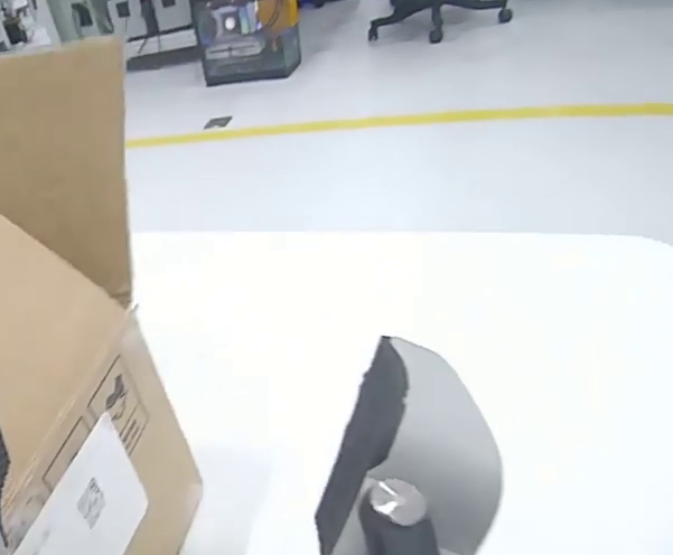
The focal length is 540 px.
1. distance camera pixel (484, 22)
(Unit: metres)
2.975 metres from the camera.
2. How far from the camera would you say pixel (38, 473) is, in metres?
0.178 metres from the camera.
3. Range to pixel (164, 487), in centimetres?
27.7 centimetres.
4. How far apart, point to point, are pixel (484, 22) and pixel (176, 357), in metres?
Around 2.933 metres.
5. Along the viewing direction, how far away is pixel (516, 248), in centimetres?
Roughly 51.6 centimetres.
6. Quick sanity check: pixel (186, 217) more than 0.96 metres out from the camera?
yes
